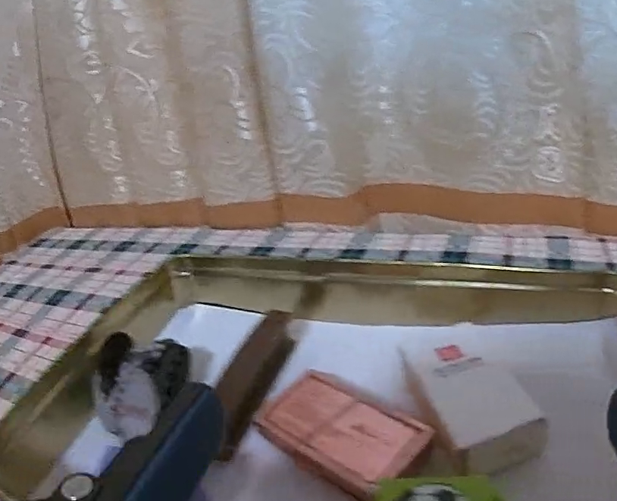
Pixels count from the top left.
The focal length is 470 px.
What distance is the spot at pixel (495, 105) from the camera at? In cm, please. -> 33.9 cm
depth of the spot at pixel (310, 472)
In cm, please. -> 18.7 cm
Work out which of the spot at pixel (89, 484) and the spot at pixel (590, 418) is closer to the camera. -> the spot at pixel (89, 484)
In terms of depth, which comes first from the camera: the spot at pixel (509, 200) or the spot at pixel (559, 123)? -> the spot at pixel (559, 123)
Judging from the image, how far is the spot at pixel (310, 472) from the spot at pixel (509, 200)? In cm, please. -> 29.2 cm
